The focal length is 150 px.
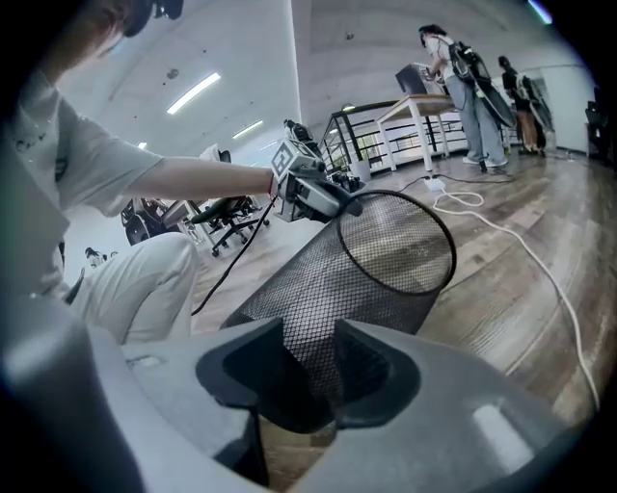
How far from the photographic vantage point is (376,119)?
1.485m

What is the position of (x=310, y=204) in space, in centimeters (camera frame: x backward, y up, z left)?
(-24.3, 7.3, -0.1)

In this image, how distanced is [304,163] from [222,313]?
1.927ft

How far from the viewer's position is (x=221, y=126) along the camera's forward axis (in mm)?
4089

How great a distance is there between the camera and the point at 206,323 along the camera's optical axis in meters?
0.471

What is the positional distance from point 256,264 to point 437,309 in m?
0.774

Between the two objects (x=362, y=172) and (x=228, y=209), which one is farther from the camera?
(x=362, y=172)

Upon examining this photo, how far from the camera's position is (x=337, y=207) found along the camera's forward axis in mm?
219

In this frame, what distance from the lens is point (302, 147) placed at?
0.272 meters

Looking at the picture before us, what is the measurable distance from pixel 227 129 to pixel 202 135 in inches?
37.48

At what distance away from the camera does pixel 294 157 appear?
0.234 metres

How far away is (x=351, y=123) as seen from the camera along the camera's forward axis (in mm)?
1664

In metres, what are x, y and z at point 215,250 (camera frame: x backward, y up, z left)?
(-1.384, -0.036, 1.004)

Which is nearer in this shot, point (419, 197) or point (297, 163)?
point (297, 163)

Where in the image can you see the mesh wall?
(329, 289)

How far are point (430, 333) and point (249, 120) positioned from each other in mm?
6849

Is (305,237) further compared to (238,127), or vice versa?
(238,127)

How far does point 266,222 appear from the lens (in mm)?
1634
